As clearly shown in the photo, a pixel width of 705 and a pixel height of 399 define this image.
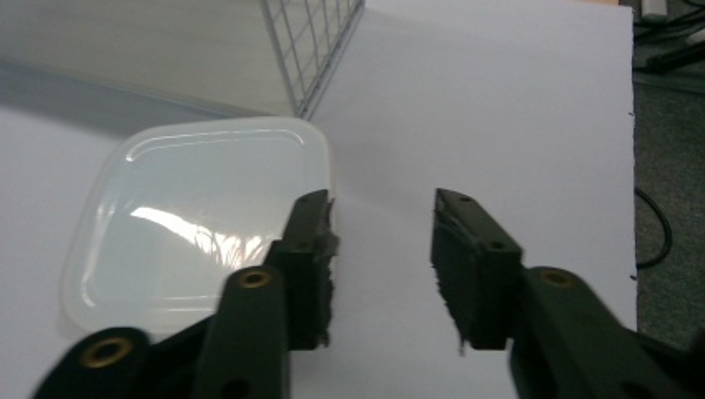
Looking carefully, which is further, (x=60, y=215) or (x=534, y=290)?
(x=60, y=215)

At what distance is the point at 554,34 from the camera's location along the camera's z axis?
0.31m

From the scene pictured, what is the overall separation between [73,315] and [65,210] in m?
0.14

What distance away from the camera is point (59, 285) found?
0.763ft

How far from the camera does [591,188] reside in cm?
23.9

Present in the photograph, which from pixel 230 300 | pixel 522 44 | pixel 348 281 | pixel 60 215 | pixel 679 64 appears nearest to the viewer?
pixel 230 300

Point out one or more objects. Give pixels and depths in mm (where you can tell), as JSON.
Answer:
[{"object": "wire basket", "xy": [316, 50]}, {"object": "container", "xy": [200, 225], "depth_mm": 177}]

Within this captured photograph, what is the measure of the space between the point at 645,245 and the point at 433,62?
880 millimetres

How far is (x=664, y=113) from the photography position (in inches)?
40.94

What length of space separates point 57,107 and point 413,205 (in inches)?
12.28

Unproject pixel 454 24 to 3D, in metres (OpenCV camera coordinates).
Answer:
(0.092, -0.156, 0.321)

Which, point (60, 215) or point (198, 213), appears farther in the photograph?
point (60, 215)

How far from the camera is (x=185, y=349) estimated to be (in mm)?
62

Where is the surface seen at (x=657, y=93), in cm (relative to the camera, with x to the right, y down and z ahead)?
(91.8, -31.6, 107.8)

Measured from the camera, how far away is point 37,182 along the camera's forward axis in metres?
0.27

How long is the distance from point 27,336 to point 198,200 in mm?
150

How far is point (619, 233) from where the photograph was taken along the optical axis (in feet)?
0.73

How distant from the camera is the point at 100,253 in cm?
17.1
